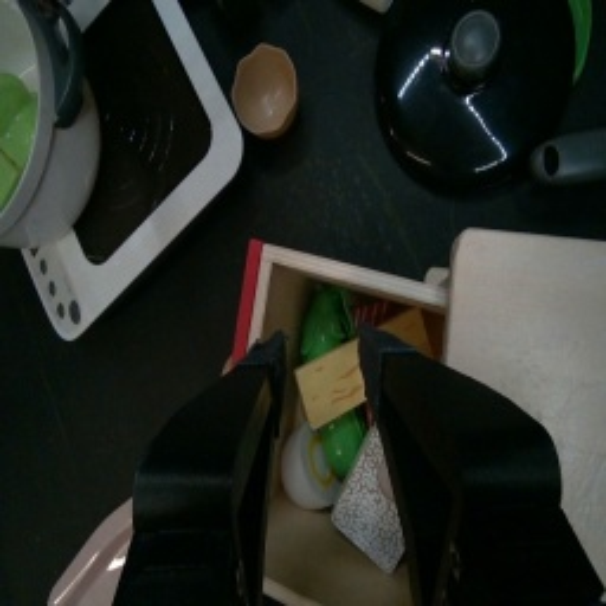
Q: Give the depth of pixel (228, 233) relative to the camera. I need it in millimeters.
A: 274 mm.
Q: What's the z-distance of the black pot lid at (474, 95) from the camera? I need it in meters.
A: I'd say 0.219 m.
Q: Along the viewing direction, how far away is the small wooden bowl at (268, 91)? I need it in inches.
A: The depth is 10.0 in.
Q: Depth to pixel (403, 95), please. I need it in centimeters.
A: The depth is 23.2 cm.
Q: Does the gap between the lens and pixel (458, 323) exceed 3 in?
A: yes
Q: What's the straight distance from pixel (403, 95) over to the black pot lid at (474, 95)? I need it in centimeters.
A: About 4.1 cm.
